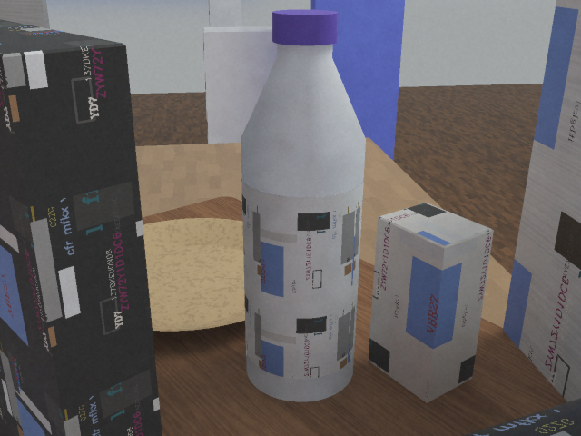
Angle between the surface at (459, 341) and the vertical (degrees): 0 degrees
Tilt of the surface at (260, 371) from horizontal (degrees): 89 degrees
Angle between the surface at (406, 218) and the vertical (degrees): 90 degrees
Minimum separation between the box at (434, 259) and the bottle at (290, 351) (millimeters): 10 mm
